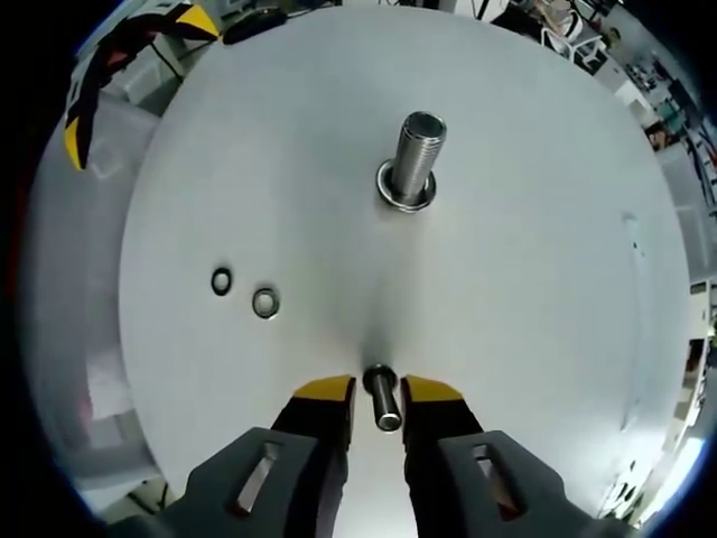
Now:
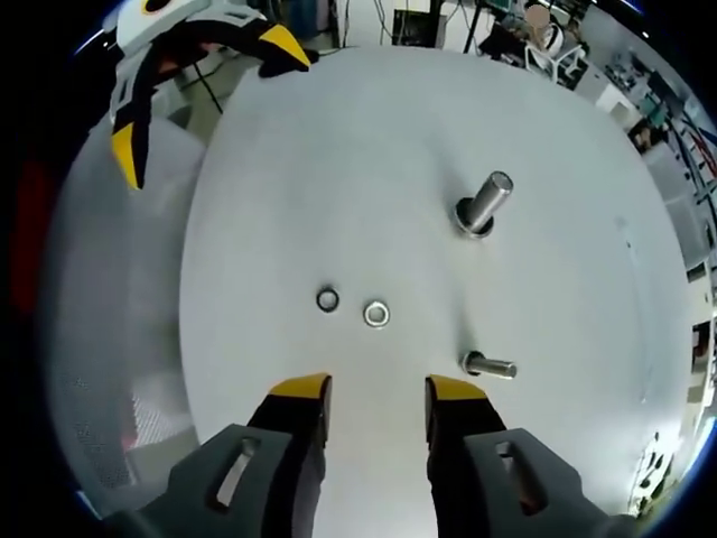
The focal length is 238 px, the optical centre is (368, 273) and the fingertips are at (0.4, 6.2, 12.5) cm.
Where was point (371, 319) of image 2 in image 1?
[260, 306]
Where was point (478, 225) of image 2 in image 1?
[411, 195]
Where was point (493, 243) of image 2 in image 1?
[437, 221]
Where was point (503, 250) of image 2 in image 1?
[454, 233]
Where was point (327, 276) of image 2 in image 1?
[224, 255]
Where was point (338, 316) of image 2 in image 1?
[231, 301]
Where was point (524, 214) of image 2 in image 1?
[495, 194]
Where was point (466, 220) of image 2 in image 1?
[395, 189]
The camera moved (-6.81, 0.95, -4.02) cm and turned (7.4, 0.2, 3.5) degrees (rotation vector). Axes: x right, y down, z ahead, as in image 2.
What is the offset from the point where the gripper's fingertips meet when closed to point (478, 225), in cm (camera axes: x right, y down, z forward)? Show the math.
In image 1: (411, 195)
Lens distortion: too large to triangulate
Estimated depth ≈ 17.3 cm
Right of the camera ≈ 8.8 cm
Down from the camera ≈ -3.8 cm
From the fingertips = (right, down, depth) − fingertips = (8.8, -3.8, 17.3) − (0.4, 6.2, 12.5) = (8.4, -10.0, 4.8) cm
If I closed now, would that point be between the fingertips? no
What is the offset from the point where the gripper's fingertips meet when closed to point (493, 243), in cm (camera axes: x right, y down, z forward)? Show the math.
In image 1: (437, 221)
Lens distortion: too large to triangulate
Estimated depth ≈ 19.1 cm
Right of the camera ≈ 11.2 cm
Down from the camera ≈ -2.7 cm
From the fingertips = (right, down, depth) − fingertips = (11.2, -2.7, 19.1) − (0.4, 6.2, 12.5) = (10.8, -8.9, 6.6) cm
If I closed now, would that point be between the fingertips? no
